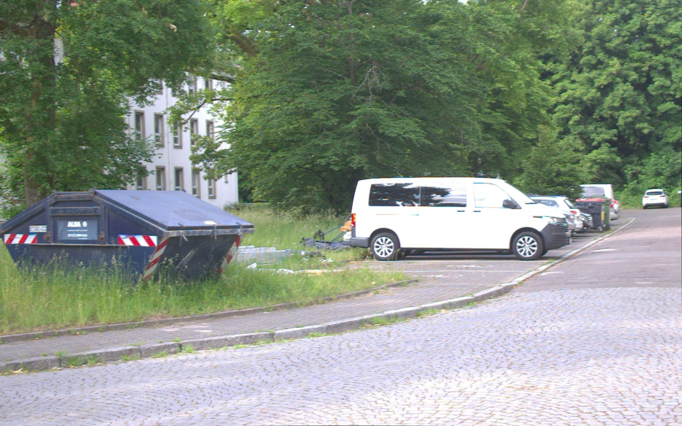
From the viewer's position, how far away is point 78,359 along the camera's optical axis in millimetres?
12572

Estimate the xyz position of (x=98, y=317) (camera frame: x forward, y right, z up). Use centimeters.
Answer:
(1497, -296, -133)

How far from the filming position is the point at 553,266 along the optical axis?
25.9 metres

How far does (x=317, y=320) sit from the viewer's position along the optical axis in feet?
50.5

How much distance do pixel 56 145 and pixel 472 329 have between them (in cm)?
2124

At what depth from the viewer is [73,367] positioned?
12.5 m

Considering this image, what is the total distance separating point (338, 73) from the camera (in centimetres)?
4620

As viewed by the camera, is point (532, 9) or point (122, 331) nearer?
point (122, 331)

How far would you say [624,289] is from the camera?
18.7 meters

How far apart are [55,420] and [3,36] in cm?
2510

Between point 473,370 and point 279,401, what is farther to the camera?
point 473,370

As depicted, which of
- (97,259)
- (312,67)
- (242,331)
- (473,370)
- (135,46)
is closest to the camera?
(473,370)

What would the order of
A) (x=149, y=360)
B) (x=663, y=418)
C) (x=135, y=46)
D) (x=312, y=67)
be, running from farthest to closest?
1. (x=312, y=67)
2. (x=135, y=46)
3. (x=149, y=360)
4. (x=663, y=418)

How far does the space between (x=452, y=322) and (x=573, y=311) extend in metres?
1.63

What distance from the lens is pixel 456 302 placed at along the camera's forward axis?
682 inches

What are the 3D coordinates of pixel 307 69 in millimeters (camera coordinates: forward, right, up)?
(47817, -1217, 5424)

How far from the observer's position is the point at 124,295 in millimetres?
15582

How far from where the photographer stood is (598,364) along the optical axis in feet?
34.6

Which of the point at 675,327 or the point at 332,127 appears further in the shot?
the point at 332,127

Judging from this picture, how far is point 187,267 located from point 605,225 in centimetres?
3231

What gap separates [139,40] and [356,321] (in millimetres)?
18782

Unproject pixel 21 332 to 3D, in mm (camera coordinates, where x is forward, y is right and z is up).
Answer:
(14245, -3719, -1438)

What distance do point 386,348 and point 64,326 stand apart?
14.2ft
